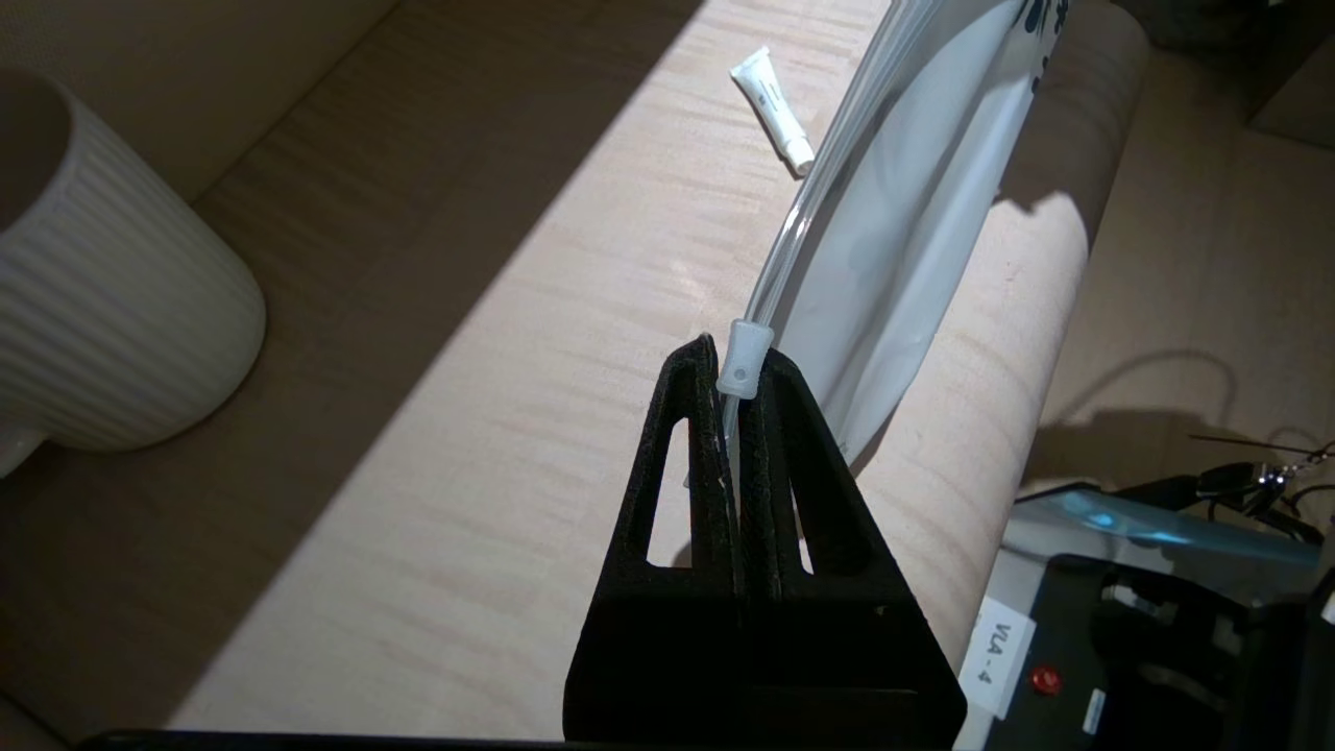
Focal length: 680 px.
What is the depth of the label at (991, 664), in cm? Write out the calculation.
Real size ~ 10.1 cm
Edge pixels: (978, 706), (1010, 609)
Apparent size = sqrt((1010 - 978)**2 + (706 - 609)**2) = 102 px
Distance = focal length * real size / apparent size = 680 * 10.1 / 102 = 67.3 cm
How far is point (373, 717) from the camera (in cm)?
20.9
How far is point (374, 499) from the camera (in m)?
0.240
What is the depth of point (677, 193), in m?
0.293
